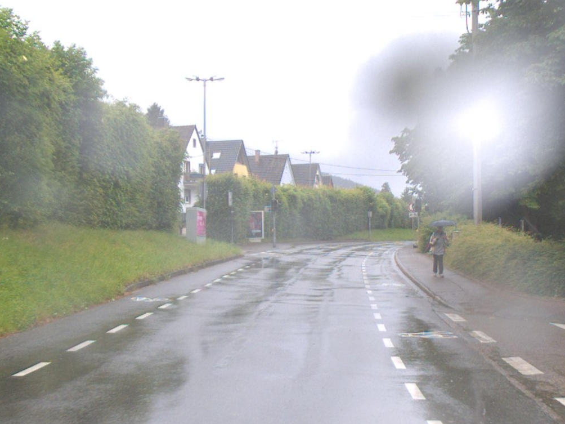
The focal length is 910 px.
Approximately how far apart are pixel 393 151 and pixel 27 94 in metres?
58.6

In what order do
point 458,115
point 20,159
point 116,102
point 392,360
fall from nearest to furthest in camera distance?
1. point 392,360
2. point 20,159
3. point 116,102
4. point 458,115

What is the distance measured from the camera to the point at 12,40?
2261 centimetres

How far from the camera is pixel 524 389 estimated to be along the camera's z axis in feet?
29.8

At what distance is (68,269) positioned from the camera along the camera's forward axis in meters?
20.8

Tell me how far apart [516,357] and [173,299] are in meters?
9.94

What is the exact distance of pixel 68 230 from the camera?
27.2m

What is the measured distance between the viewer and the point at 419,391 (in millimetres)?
8920

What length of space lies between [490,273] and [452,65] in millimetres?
30749

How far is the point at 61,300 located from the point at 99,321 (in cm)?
117

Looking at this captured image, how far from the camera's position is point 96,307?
58.2ft

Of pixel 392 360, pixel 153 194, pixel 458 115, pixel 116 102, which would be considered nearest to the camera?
pixel 392 360

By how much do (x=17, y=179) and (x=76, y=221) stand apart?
6.53 metres

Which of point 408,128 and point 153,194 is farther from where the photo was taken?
point 408,128

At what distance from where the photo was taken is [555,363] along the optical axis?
10890mm

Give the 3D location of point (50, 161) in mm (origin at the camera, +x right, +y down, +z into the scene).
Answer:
(-5928, -1233, 23528)

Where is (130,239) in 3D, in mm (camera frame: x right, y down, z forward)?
(-5193, 884, 31264)

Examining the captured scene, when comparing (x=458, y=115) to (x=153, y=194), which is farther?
(x=458, y=115)

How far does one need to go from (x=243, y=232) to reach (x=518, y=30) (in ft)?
143

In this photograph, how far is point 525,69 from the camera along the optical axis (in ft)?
56.5

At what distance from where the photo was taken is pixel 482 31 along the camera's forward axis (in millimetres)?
21148

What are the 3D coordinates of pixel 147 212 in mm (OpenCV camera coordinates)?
(-5767, 28, 38969)

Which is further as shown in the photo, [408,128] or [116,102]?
[408,128]
